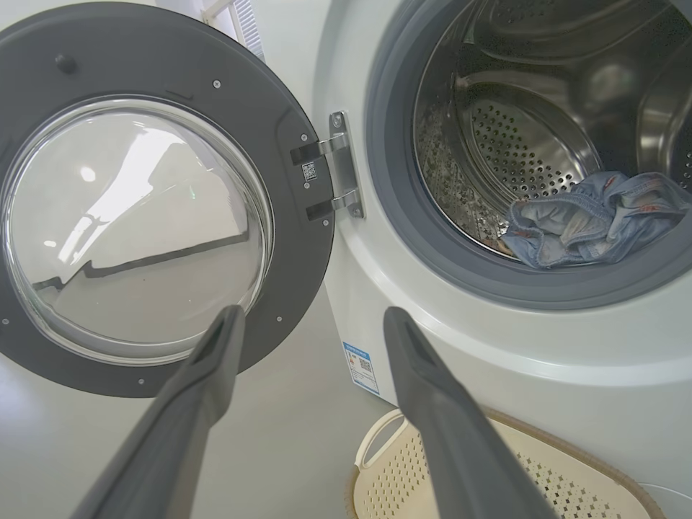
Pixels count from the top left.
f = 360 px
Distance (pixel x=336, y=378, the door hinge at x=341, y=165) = 49 cm
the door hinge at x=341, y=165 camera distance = 47 cm
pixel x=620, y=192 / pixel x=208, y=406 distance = 44 cm
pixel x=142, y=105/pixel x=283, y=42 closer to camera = pixel x=142, y=105
